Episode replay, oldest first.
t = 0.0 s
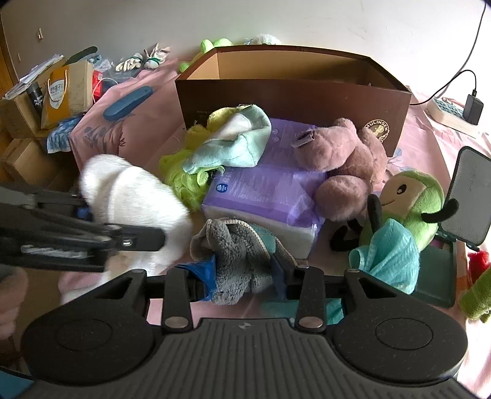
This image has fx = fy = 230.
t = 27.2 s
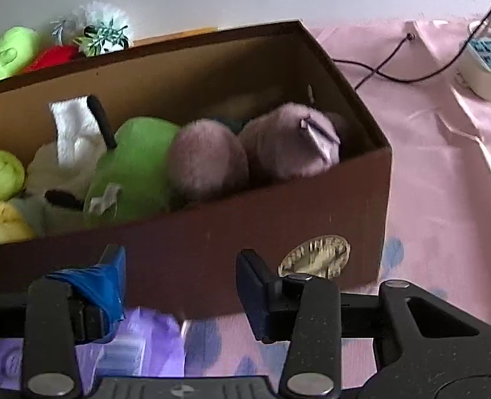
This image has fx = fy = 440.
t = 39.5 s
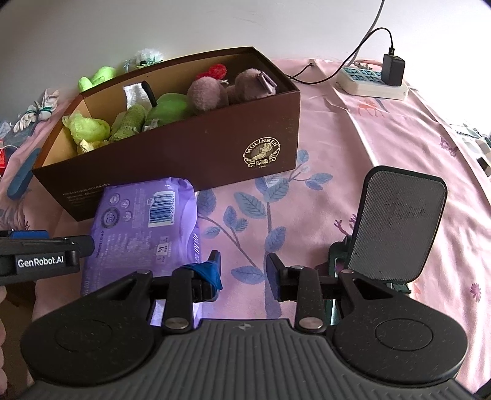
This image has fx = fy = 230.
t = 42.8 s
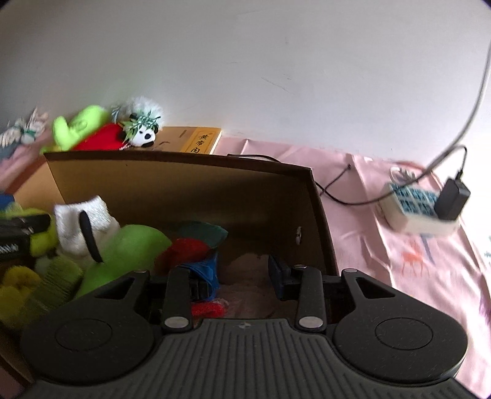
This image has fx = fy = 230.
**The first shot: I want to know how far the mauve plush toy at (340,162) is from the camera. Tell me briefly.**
The camera is 182 mm from the mauve plush toy at (340,162).

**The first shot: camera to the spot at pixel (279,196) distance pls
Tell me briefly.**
182 mm or so.

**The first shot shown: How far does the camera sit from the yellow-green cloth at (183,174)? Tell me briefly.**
Somewhere near 207 mm.

